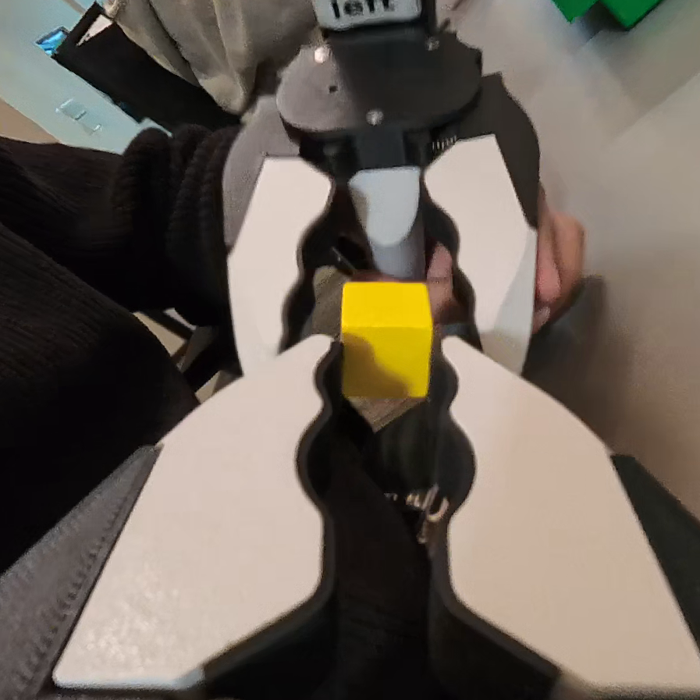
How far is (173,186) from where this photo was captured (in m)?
0.45

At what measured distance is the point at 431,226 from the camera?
0.673 ft

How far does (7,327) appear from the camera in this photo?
303mm

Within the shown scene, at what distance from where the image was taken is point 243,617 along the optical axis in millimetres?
70

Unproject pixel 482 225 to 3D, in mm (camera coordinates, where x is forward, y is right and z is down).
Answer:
(187, 40, -37)

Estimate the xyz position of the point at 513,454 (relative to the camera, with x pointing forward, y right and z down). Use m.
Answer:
(0.094, 0.025, 0.016)

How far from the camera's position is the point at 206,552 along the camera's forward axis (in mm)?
78

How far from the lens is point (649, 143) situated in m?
0.26

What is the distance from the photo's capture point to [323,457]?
0.10 meters

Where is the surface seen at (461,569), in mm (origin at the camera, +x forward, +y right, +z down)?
(75, 14, 27)

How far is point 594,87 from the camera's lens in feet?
1.10

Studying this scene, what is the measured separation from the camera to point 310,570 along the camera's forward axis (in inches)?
2.95
